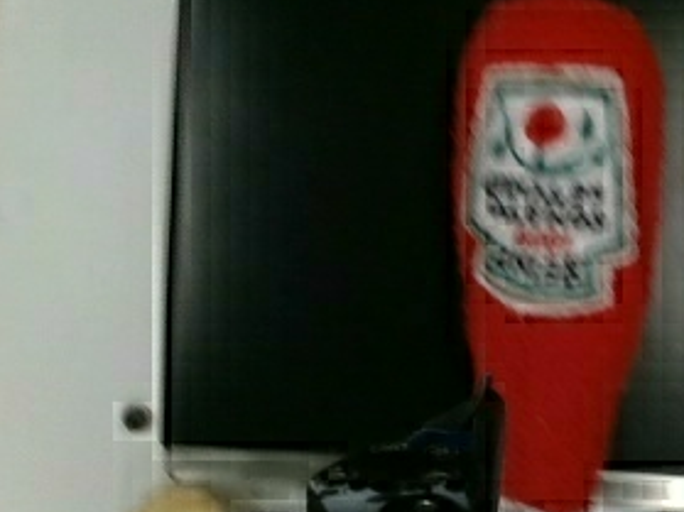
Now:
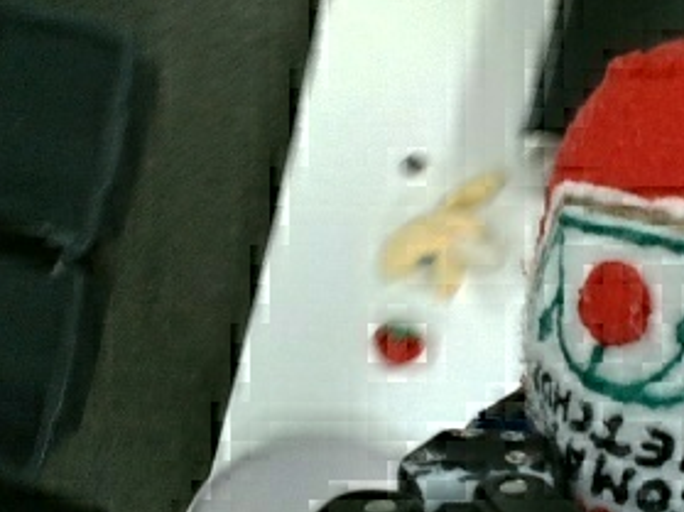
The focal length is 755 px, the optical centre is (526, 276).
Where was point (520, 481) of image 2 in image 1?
on the gripper
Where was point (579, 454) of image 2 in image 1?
moved
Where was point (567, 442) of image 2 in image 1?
moved
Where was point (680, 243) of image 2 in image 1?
moved
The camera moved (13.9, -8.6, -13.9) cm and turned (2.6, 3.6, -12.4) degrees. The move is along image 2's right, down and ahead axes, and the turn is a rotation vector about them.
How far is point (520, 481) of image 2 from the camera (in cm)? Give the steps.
Match in image 1: it moves with the camera, so can't triangulate
Depth ≈ 11.0 cm
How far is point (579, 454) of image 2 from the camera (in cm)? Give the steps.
Match in image 1: it moved, so can't triangulate
Depth ≈ 12.1 cm
